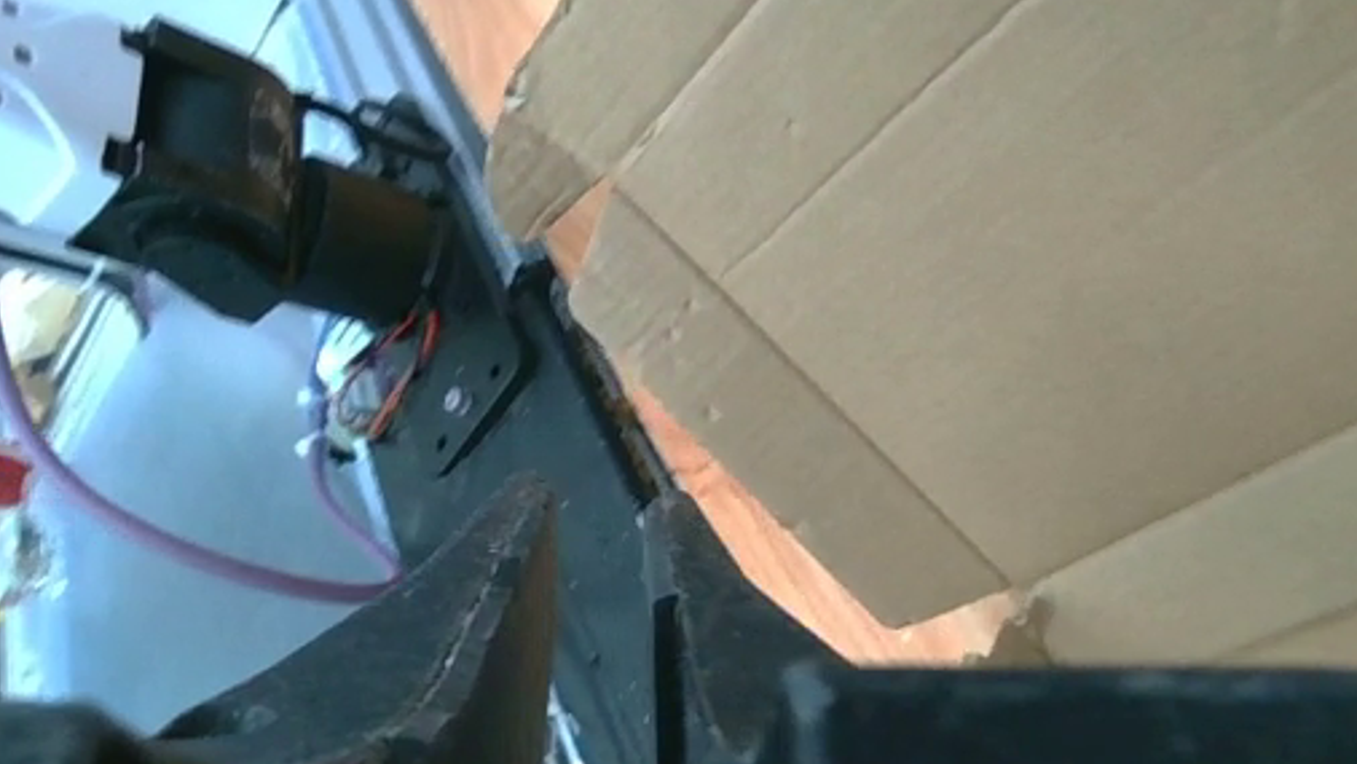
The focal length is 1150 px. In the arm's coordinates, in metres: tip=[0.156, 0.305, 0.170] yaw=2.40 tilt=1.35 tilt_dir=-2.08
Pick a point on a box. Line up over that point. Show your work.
Box: pixel (1186, 264)
Going straight down, the gripper lands at: (1141, 627)
Error right in the image ≈ 0.043 m
Error up in the image ≈ 0.054 m
Image right, in the arm's axes = (cos(yaw), sin(yaw)) = (cos(2.40), sin(2.40)) = (-0.737, 0.675)
Image up, in the arm's axes = (-sin(yaw), cos(yaw)) = (-0.675, -0.737)
Move = error right * image right + error up * image up = 0.043 * (-0.737, 0.675) + 0.054 * (-0.675, -0.737) = (-0.068, -0.011) m
Target = tip + move = (0.156, 0.305) + (-0.068, -0.011) = (0.088, 0.294) m
Length of the move = sqrt((-0.068)^2 + (-0.011)^2) = 0.069 m
Lined up to begin with (within 0.02 m)? 0.069 >= 0.02, so no
